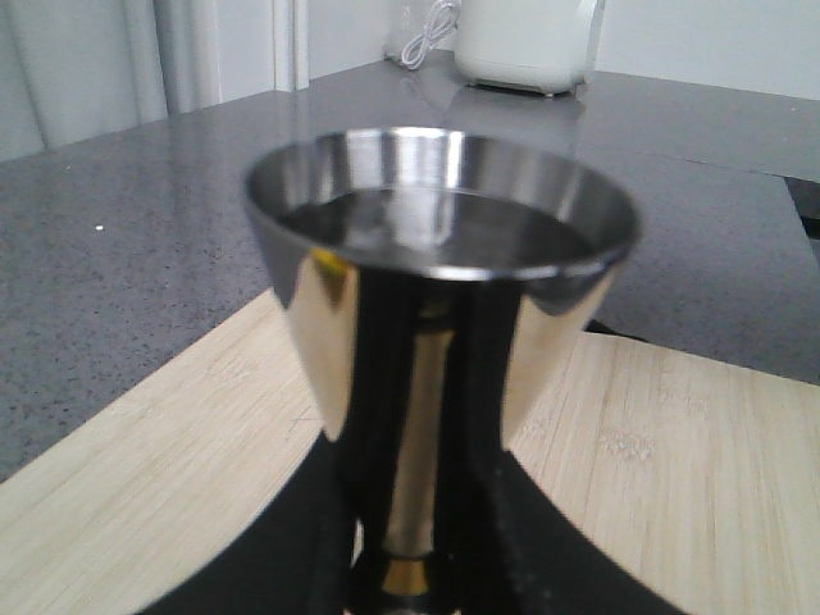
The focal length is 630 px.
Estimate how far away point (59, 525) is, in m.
0.198
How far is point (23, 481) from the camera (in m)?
0.211
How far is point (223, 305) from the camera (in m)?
0.355
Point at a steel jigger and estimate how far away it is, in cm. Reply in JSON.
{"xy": [484, 236], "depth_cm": 10.2}
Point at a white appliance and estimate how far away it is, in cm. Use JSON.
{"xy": [536, 45], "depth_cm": 90.7}
